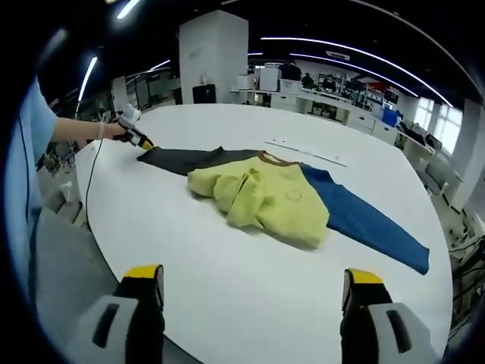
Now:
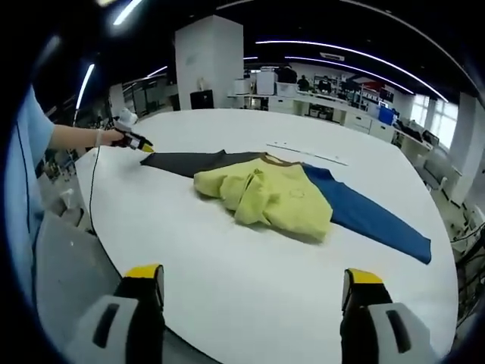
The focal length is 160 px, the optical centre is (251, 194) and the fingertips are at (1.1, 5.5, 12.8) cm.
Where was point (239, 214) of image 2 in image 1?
[230, 216]
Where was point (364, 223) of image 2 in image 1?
[361, 229]
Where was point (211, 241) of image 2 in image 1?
[203, 243]
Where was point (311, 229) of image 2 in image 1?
[306, 234]
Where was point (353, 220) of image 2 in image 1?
[350, 225]
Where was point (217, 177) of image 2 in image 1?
[211, 177]
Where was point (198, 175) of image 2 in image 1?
[192, 173]
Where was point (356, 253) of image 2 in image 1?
[351, 260]
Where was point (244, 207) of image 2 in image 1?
[237, 209]
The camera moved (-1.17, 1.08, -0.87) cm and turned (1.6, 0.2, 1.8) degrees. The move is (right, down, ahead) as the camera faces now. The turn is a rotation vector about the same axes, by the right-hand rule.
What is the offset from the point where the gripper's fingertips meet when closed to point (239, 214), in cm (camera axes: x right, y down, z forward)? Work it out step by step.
Same point in image 1: (230, 216)
Lens distortion: small
Corrected for the turn = (230, 216) rotated by (-1.6, -0.2, -1.8) degrees = (230, 221)
Parallax in x = 230 − 239 = -9 px, too small to triangulate
Depth ≈ 28.0 cm
Right of the camera = (x − centre x) × depth ÷ focal length = (239 − 251) × 28.0 ÷ 160 = -2.1 cm
Down from the camera = (y − centre y) × depth ÷ focal length = (214 − 194) × 28.0 ÷ 160 = 3.5 cm
Offset = (right, down, depth) − fingertips = (-2.1, 3.5, 28.0) − (1.1, 5.5, 12.8) = (-3.2, -2.0, 15.2) cm
Is that point where the fingertips would close? no
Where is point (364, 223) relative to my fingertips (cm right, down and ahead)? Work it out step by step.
Same point in image 1: (361, 229)
Lens distortion: too large to triangulate
Depth ≈ 26.9 cm
Right of the camera ≈ 23.4 cm
Down from the camera ≈ 5.9 cm
Offset = (right, down, depth) − fingertips = (23.4, 5.9, 26.9) − (1.1, 5.5, 12.8) = (22.3, 0.4, 14.1) cm
Is that point where the fingertips would close? no
